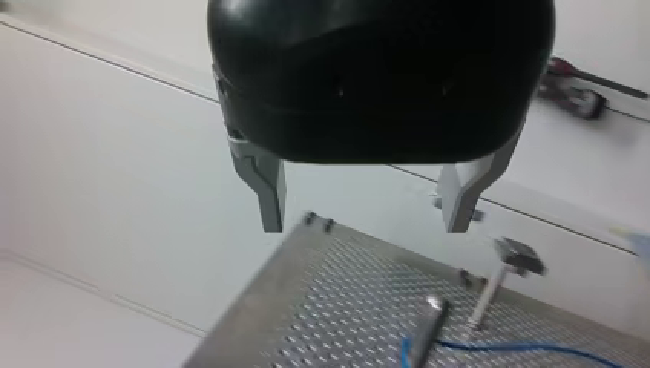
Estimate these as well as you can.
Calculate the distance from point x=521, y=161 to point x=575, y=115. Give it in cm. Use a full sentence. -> In the real scene, point x=521, y=161 and point x=575, y=115 are separated by 17.2 cm, point to point.
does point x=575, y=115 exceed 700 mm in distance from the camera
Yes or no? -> Yes.
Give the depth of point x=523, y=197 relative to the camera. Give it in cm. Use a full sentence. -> The z-distance from the camera to point x=523, y=197 is 121.6 cm.
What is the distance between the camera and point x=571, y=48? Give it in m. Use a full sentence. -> The estimated depth of point x=571, y=48 from the camera is 1.186 m.
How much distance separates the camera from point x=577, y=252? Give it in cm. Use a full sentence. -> The camera sees point x=577, y=252 at a depth of 111.8 cm.
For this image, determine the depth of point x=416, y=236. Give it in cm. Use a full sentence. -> The estimated depth of point x=416, y=236 from the camera is 116.2 cm.
